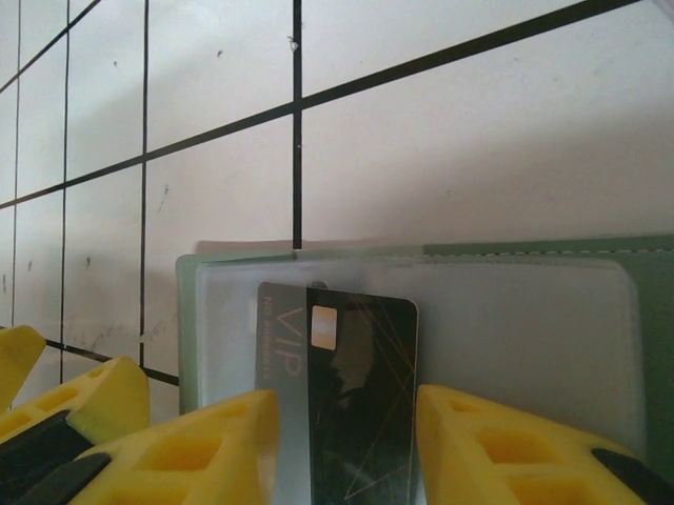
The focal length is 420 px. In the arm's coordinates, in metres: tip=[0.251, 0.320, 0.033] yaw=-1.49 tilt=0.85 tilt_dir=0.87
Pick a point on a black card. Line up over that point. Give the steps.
Black card: at (363, 358)
Where the gripper would land: (388, 395)
Error right in the picture ≈ -0.008 m
Error up in the picture ≈ 0.009 m
Picture right, in the arm's axes = (cos(yaw), sin(yaw)) = (cos(-1.49), sin(-1.49)) = (0.081, -0.997)
Picture up, in the arm's axes = (-sin(yaw), cos(yaw)) = (0.997, 0.081)
Move = error right · picture right + error up · picture up = -0.008 · (0.081, -0.997) + 0.009 · (0.997, 0.081) = (0.008, 0.009) m
Target = tip + move = (0.251, 0.320) + (0.008, 0.009) = (0.259, 0.329) m
Distance to move = √(0.008² + 0.009²) = 0.012 m
Lined up already (within 0.02 m)? 0.012 < 0.02, so yes
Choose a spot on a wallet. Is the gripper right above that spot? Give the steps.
Wallet: at (527, 316)
Where the gripper would land: (388, 395)
Error right in the picture ≈ 0.034 m
Error up in the picture ≈ 0.020 m
Picture right, in the arm's axes = (cos(yaw), sin(yaw)) = (cos(-1.49), sin(-1.49)) = (0.081, -0.997)
Picture up, in the arm's axes = (-sin(yaw), cos(yaw)) = (0.997, 0.081)
Move = error right · picture right + error up · picture up = 0.034 · (0.081, -0.997) + 0.020 · (0.997, 0.081) = (0.023, -0.032) m
Target = tip + move = (0.251, 0.320) + (0.023, -0.032) = (0.274, 0.288) m
Distance to move = √(0.023² + (-0.032)²) = 0.039 m
Lined up (within 0.02 m)? 0.039 ≥ 0.02, so no
